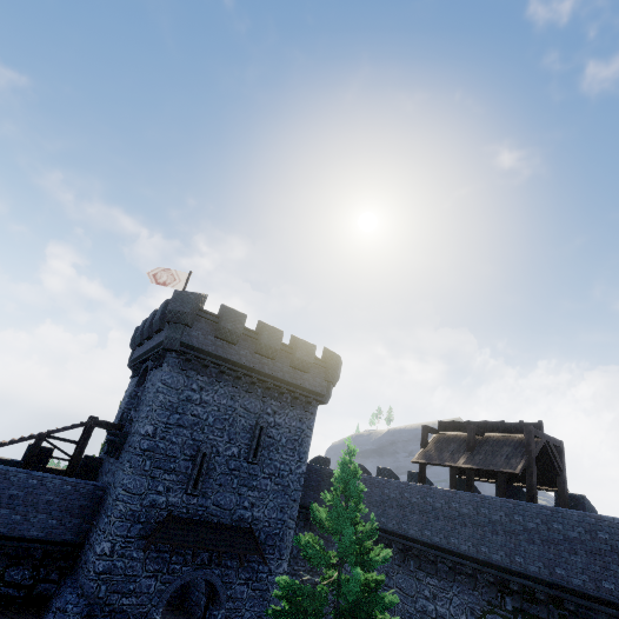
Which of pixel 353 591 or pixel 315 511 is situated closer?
pixel 353 591

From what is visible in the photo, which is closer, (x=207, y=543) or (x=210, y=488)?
(x=207, y=543)

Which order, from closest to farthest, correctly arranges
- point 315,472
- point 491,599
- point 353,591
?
point 353,591
point 491,599
point 315,472

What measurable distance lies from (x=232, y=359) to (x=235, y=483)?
649cm

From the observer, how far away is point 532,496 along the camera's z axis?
54.9ft

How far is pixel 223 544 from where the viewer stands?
60.3 feet

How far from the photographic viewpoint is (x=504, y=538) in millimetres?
16154

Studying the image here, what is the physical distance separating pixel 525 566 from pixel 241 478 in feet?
43.4

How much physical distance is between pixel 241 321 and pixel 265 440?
691 cm

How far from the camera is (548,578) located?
14.4 m

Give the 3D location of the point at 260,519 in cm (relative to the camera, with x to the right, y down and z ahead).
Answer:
(-266, 1144, 2025)

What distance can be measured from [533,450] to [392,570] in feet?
32.3

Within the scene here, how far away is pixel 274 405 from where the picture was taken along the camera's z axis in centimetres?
2235

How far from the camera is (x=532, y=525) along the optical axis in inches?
611

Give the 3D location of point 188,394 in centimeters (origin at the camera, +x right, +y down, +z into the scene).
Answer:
(-636, 463, 1964)

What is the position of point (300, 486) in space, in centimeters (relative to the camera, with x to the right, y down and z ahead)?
(-56, 1054, 2210)

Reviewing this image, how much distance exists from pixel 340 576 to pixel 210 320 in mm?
13226

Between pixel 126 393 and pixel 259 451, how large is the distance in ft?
37.0

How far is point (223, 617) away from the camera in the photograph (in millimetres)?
17967

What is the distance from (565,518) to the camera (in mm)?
14761

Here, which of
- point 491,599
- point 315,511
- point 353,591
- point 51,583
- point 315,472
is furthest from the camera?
point 315,472

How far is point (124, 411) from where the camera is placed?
2338 centimetres

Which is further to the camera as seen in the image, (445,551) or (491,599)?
(445,551)
